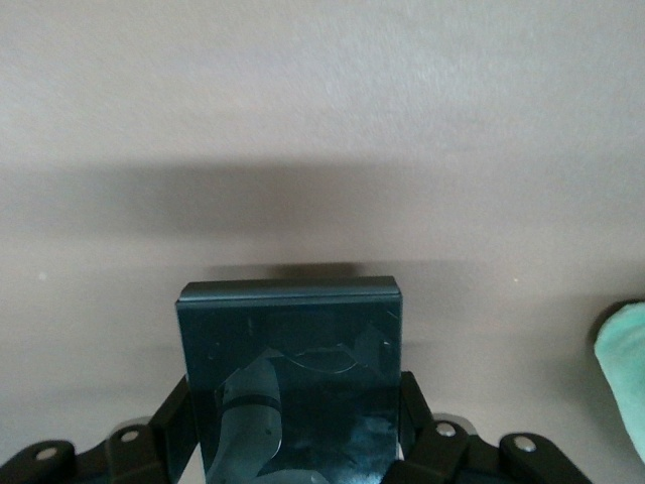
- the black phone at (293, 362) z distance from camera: 127 mm.
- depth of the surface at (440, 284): 163 mm.
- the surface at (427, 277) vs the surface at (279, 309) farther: The surface at (427, 277).
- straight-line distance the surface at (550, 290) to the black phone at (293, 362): 113 mm.
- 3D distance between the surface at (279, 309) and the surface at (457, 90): 102 mm.
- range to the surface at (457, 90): 143 mm.
